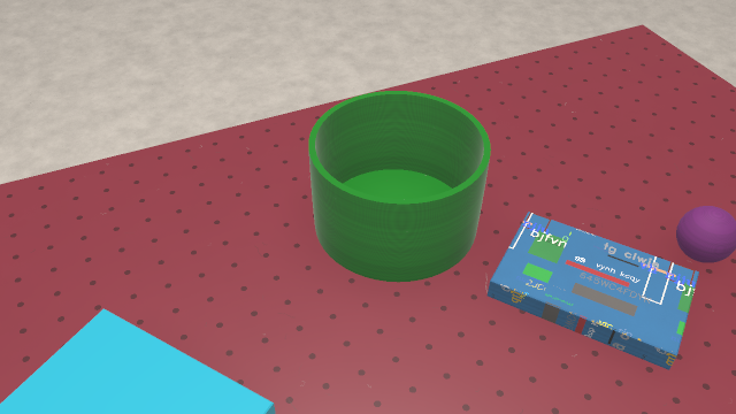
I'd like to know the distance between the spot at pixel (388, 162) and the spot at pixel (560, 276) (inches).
around 7.1 inches
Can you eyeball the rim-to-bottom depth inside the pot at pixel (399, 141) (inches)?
around 3.0 inches
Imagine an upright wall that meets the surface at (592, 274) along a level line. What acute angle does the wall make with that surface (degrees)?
around 90°
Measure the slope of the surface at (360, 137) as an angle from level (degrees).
around 90°
